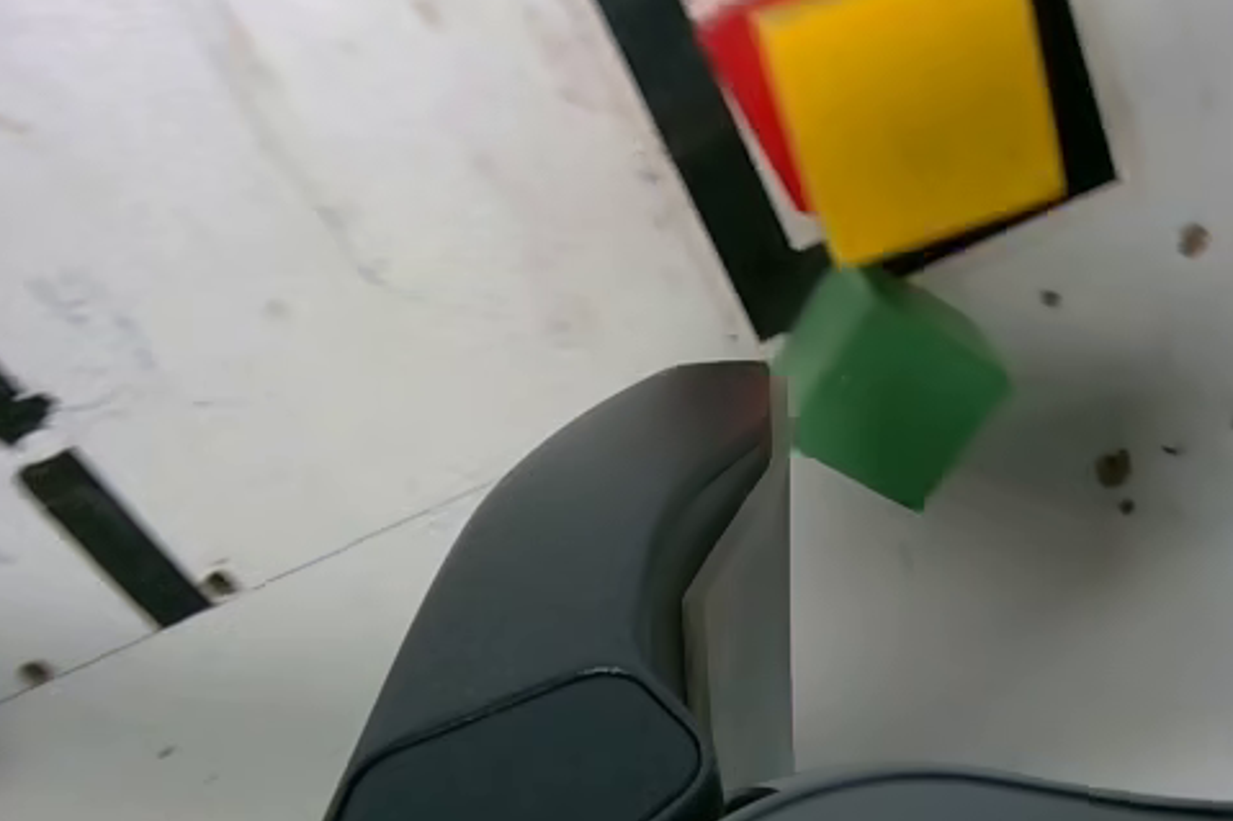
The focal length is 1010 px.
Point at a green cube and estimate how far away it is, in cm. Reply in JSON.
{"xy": [894, 377], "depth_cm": 22.2}
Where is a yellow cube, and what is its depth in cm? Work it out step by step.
Position in the image: (909, 88)
Opposite edges: (790, 143), (1042, 59)
Size in pixels = sqrt((1042 - 790)**2 + (143 - 59)**2) = 266 px
Real size ~ 4.1 cm
Distance = focal length * real size / size in pixels = 1010 * 4.1 / 266 = 15.6 cm
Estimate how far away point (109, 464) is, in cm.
26.1
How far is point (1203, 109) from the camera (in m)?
0.237
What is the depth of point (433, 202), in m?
0.236
